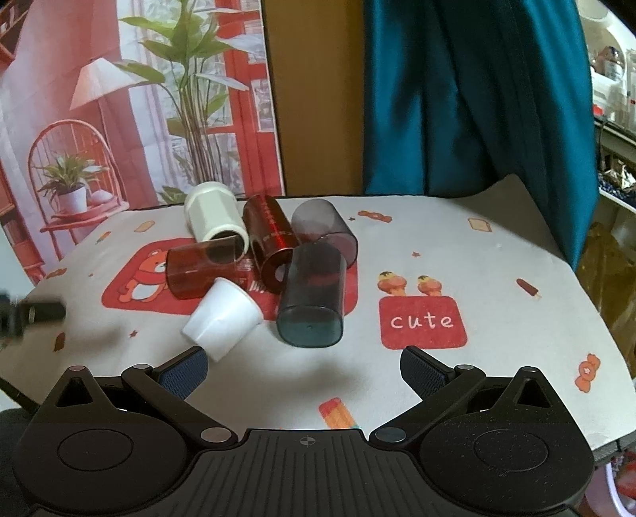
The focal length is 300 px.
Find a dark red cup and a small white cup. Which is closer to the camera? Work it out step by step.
Dark red cup: pixel (274, 242), depth ≈ 33.9 cm
Small white cup: pixel (222, 318), depth ≈ 26.5 cm
Compare the depths: 26.5 < 33.9
Closer to the camera: small white cup
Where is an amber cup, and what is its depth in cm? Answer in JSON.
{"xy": [198, 272], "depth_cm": 33.5}
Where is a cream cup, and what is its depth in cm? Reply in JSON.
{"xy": [215, 216], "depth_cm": 38.4}
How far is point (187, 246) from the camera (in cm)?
34.5
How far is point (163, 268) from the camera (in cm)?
42.4
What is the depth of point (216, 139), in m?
0.707
